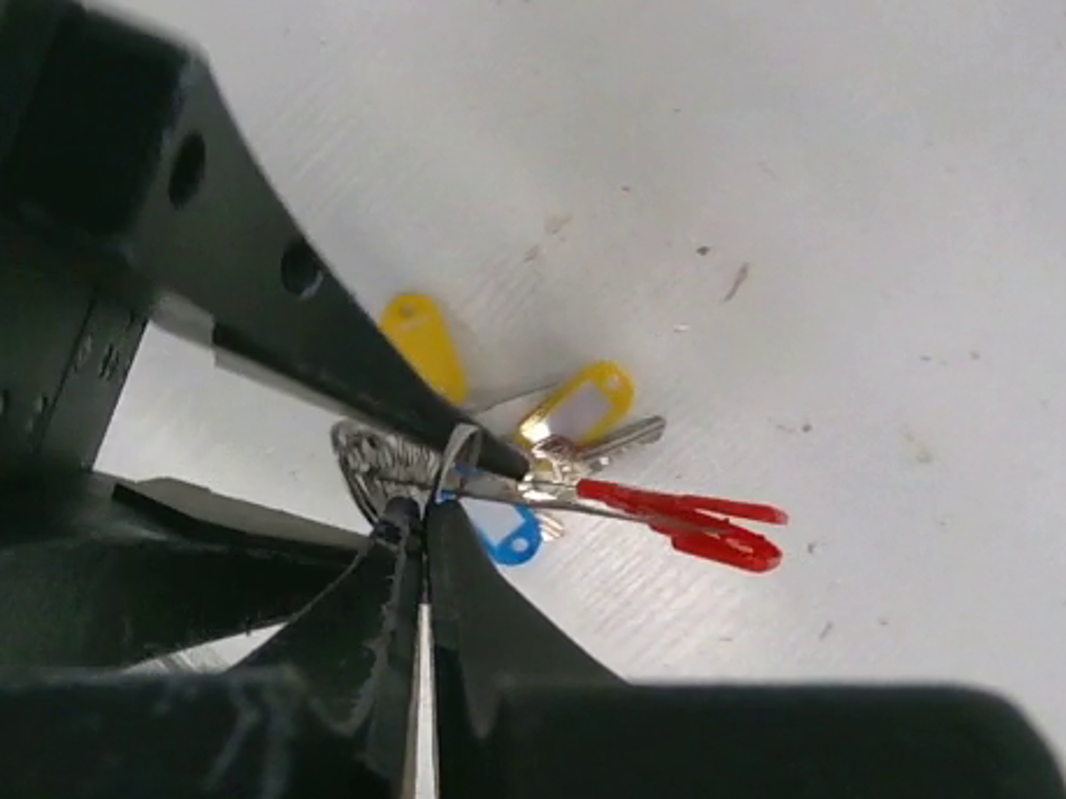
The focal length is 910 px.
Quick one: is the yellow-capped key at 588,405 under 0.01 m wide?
No.

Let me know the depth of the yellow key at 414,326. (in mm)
328 mm.

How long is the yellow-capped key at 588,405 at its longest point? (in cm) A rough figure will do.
4 cm.

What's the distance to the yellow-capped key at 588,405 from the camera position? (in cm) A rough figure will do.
33 cm.

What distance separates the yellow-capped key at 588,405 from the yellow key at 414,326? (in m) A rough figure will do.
0.07 m.

